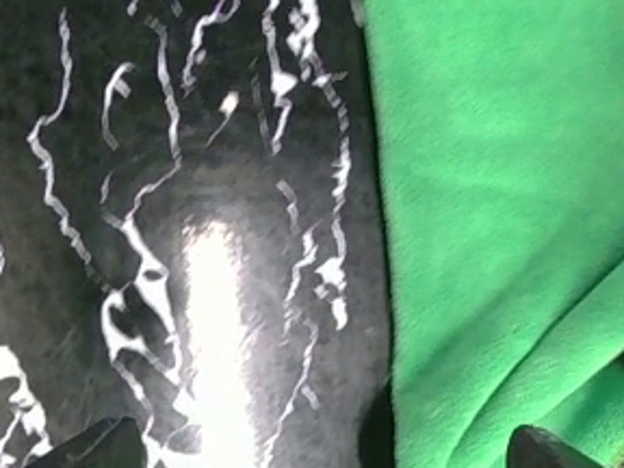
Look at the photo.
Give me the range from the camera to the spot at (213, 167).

304 mm

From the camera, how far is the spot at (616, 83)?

347 mm

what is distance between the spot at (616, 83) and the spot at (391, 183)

107 mm

